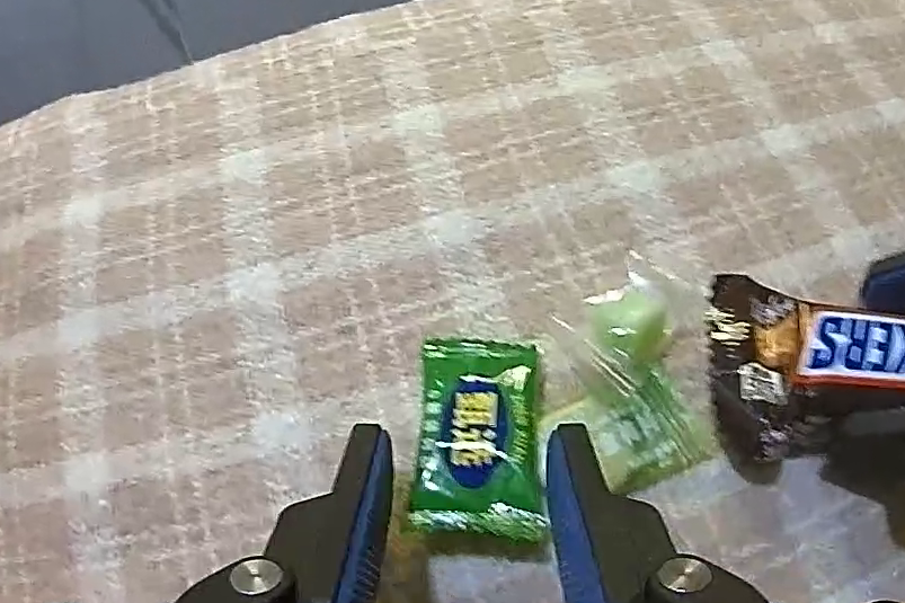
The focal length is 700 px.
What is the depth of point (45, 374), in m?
0.15
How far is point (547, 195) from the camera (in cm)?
18.4
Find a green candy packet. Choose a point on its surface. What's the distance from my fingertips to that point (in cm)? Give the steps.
Where the fingertips would meet: at (467, 446), depth ≈ 13.1 cm
Green candy packet: at (478, 443), depth ≈ 13.0 cm
Forward = object depth - fingertip depth = 13.0 - 13.1 = -0.1 cm
Right of the fingertips ≈ 0.2 cm
Down from the fingertips ≈ -0.1 cm
Total distance = √(forward² + right² + down²) = √((-0.1)² + 0.2² + (-0.1)²) = 0.2 cm
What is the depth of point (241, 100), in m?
0.21
